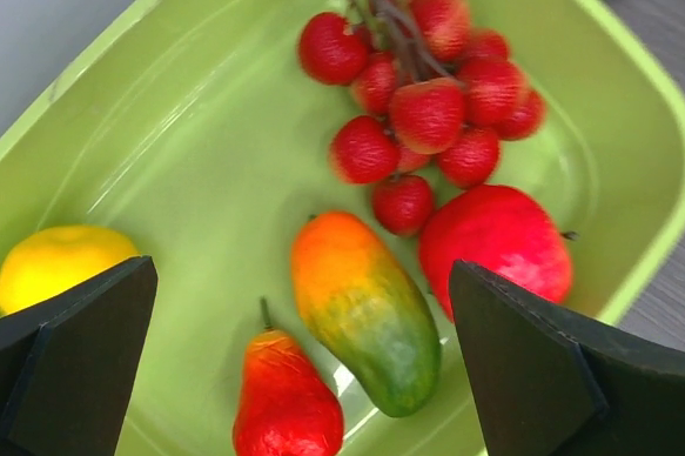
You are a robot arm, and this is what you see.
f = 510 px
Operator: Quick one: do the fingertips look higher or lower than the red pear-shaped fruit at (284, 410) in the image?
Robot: Higher
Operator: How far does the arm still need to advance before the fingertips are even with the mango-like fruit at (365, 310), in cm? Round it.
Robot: 5cm
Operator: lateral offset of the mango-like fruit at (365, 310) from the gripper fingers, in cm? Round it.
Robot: Right by 3cm
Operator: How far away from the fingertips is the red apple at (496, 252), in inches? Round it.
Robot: 5in
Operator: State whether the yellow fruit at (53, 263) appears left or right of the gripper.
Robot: Left
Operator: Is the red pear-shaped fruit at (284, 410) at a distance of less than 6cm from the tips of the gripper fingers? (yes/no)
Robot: No
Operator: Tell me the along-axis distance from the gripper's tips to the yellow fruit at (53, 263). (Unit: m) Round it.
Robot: 0.07m
